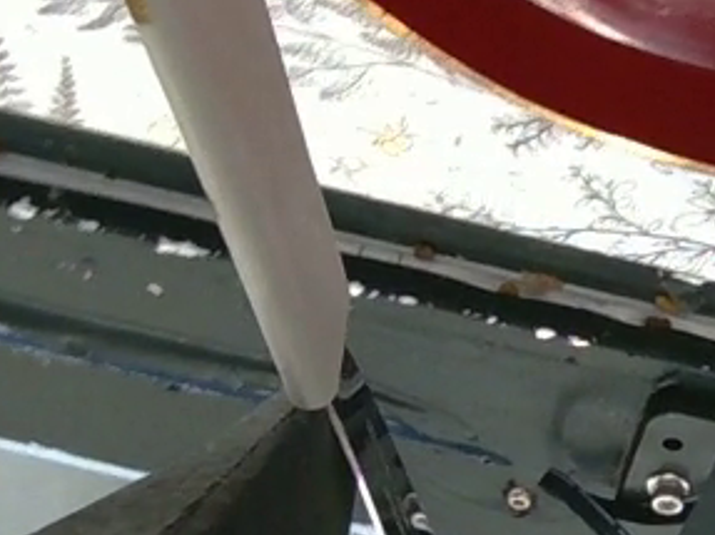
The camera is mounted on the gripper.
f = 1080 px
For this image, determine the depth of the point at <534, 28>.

about 9 inches

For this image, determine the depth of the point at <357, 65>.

about 10 inches

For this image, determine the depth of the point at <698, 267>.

about 11 inches

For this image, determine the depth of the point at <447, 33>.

about 9 inches

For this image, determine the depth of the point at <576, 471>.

about 14 inches

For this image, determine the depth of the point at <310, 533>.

about 5 inches

